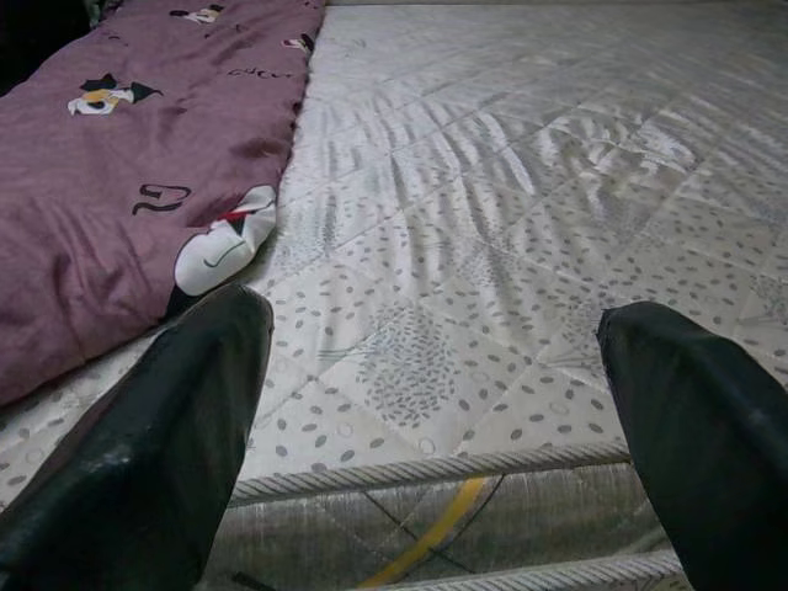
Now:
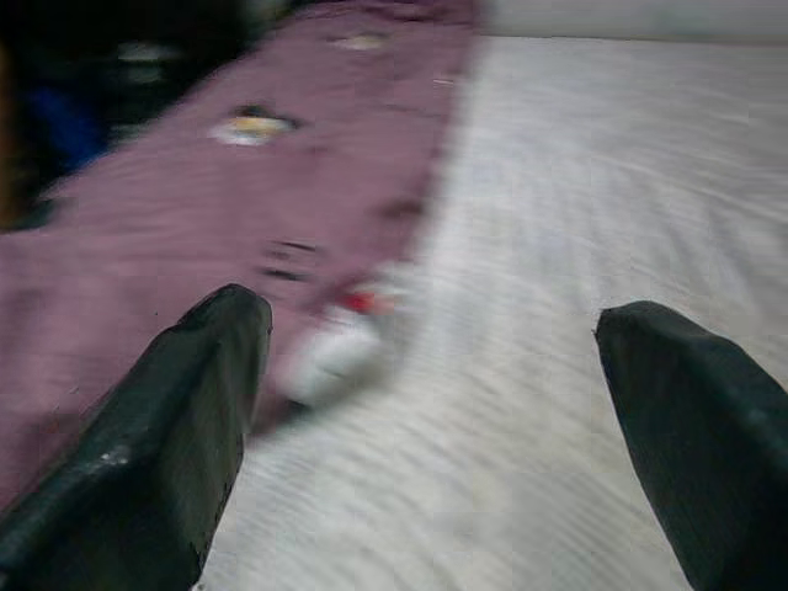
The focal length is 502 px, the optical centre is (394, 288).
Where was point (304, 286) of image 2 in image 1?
[179, 214]
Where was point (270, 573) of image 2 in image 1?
hidden
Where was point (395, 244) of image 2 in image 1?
[255, 175]
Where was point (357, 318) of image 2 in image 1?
[225, 226]
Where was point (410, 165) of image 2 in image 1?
[263, 115]
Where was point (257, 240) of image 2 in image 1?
[127, 186]
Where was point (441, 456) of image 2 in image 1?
[307, 314]
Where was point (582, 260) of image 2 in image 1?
[415, 173]
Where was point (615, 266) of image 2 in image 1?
[440, 175]
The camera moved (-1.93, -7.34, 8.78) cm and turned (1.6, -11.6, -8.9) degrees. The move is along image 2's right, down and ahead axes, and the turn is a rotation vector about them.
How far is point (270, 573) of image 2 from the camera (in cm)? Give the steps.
Match in image 1: hidden, so can't triangulate
Depth by eye ≈ 23.7 cm
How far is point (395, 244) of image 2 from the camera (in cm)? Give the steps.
Match in image 1: (255, 175)
Lens distortion: small
Corrected for the turn = (255, 175) rotated by (-1.6, 11.6, 8.9) degrees = (377, 181)
Parallax in y = 181 - 244 = -63 px
Pixels from centre = 181 - 288 = -107 px
Depth = (focal length * move down - pixels from centre * move ahead) / parallax = (502 * (-7.34) - (-107) * 8.78) / (-63) = (-3684.68 - (-939.46)) / (-63) = -2745.22 / (-63) = 43.6 cm
